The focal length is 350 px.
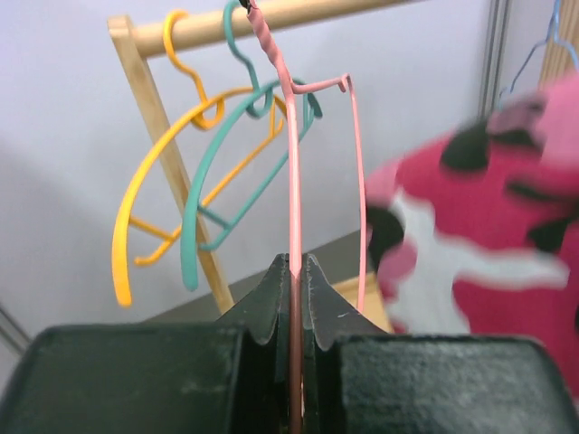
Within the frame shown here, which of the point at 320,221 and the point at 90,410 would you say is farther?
the point at 320,221

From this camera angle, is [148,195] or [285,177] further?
[285,177]

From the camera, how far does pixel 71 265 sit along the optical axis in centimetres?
68.6

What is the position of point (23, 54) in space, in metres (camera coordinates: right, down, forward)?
(-0.398, -0.239, 0.514)

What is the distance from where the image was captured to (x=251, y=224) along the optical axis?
0.817 meters

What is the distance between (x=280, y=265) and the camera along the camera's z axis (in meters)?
0.130

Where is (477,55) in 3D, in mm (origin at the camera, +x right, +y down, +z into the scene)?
(452, -400, 863)

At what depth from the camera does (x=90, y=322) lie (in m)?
0.759

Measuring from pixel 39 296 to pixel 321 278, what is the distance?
77.8 centimetres

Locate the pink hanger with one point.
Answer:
[291,181]

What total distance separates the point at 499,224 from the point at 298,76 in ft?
1.935

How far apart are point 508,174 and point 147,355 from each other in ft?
0.692

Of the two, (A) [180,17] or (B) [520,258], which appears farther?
(A) [180,17]

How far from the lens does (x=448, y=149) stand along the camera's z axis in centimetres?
22.4

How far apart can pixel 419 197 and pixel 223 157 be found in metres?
0.538

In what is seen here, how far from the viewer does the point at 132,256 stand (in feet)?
2.395

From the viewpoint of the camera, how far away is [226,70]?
64.4 cm

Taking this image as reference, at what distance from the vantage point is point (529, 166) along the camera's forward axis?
0.602 ft
